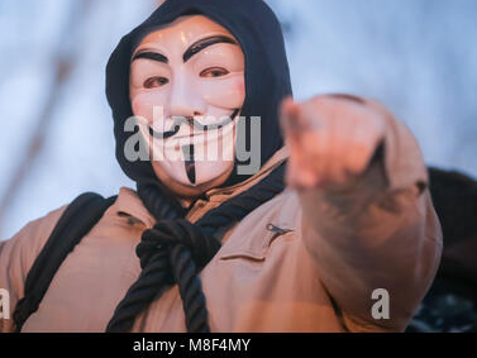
Depth reading at the coat collar seen at <200, 206>?
approximately 1.155 m
Please estimate how far the black strap on chest seen at <58, 249> lies from the spot at <265, 168>.
approximately 0.263 m
Depth estimate for the black hood seen at <254, 51>, please.
approximately 1.173 m
I'd like the distance from the camera to the white mask seen at <189, 99>.
approximately 1.151 m
Compute the depth of the black rope cord seen at <184, 252> in camera coordinates.
approximately 1.031 m
depth from camera for the black strap on chest seen at <58, 249>
approximately 1.140 m
